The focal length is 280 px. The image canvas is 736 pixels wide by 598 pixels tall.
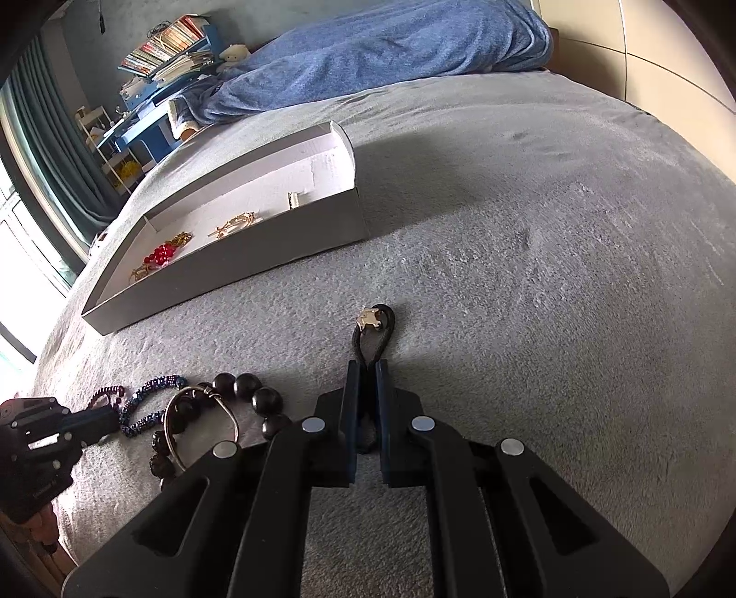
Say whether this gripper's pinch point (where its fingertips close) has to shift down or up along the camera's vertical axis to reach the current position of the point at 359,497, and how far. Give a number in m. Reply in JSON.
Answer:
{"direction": "down", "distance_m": 0.035}

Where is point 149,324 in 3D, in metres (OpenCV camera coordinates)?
(-0.180, 0.018, 0.187)

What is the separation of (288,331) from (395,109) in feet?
1.377

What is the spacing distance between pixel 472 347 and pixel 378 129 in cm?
33.0

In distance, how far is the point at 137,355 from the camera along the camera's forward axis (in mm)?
168

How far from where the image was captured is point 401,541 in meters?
0.071

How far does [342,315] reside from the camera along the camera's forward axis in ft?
0.474

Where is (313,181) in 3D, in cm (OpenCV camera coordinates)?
(-4.9, -11.5, 24.9)

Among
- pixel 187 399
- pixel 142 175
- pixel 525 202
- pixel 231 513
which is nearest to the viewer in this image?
pixel 231 513

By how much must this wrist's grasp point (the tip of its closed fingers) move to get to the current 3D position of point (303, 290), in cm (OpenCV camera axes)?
(-3.7, -4.3, 3.4)

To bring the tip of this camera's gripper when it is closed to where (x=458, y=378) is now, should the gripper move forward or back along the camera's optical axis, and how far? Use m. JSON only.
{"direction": "back", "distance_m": 0.021}

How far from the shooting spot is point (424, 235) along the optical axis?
167 mm

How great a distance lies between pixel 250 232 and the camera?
15.7 centimetres

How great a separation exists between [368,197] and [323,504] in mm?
203

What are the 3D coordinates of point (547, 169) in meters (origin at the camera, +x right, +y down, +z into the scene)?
(0.157, -0.113, 0.186)

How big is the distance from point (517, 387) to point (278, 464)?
0.091 meters

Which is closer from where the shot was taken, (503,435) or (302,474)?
(302,474)

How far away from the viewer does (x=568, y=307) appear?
0.111 m

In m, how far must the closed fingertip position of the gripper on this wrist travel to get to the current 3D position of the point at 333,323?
0.034

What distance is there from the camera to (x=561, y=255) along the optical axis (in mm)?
131

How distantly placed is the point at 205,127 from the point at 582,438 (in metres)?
1.174

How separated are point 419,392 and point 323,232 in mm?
109

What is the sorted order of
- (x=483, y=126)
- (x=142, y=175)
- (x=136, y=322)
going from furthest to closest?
(x=142, y=175), (x=483, y=126), (x=136, y=322)

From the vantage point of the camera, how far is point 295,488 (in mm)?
55

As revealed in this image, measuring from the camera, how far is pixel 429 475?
6.2 cm

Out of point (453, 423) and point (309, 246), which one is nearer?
point (453, 423)

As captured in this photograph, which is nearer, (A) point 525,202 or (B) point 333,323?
(B) point 333,323
